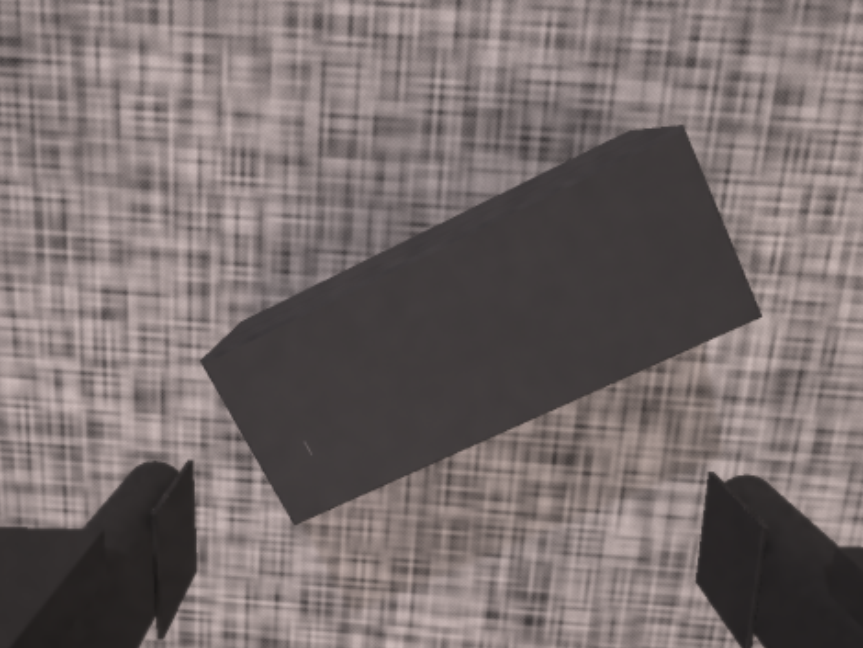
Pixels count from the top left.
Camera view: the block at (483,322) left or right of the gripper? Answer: right
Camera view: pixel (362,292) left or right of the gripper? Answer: left
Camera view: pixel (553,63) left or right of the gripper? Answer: right
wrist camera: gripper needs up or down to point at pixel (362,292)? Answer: up
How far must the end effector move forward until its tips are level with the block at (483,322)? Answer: 4.3 cm
